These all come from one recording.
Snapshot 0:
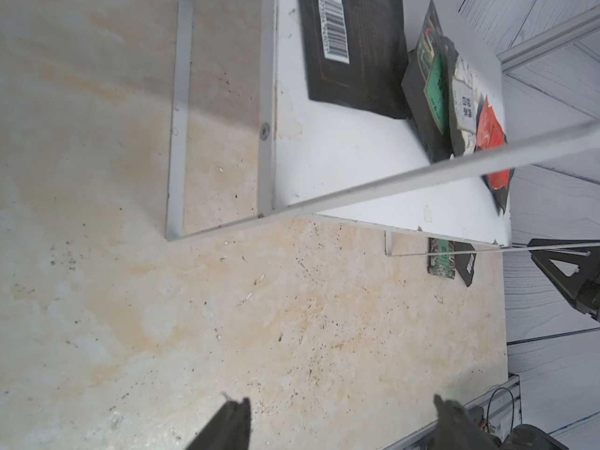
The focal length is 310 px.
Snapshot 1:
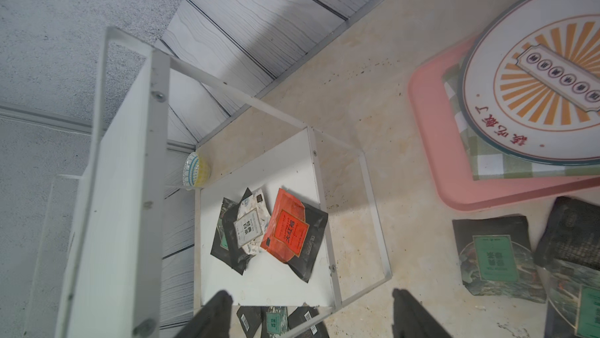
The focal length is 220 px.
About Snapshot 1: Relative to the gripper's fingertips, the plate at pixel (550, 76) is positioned 27 cm right, 6 cm up and 21 cm forward.
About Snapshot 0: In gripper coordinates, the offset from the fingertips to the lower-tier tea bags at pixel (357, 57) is 1 cm right, 9 cm up and 14 cm forward.
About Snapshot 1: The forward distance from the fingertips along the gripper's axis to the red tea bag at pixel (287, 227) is 15 cm.
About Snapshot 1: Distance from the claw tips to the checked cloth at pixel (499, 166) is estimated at 29 cm.
